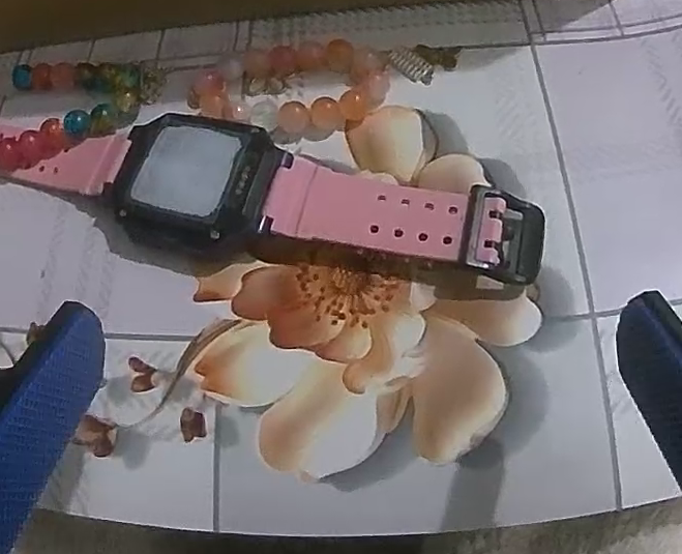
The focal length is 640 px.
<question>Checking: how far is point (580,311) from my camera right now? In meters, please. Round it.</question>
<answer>0.16 m</answer>
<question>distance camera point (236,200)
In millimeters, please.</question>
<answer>166 mm</answer>
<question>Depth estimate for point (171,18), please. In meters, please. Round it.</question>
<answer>0.21 m</answer>
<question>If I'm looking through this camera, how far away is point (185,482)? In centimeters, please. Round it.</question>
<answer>15 cm</answer>
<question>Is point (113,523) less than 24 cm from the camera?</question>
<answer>yep</answer>
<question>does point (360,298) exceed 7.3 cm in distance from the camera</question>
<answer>yep</answer>
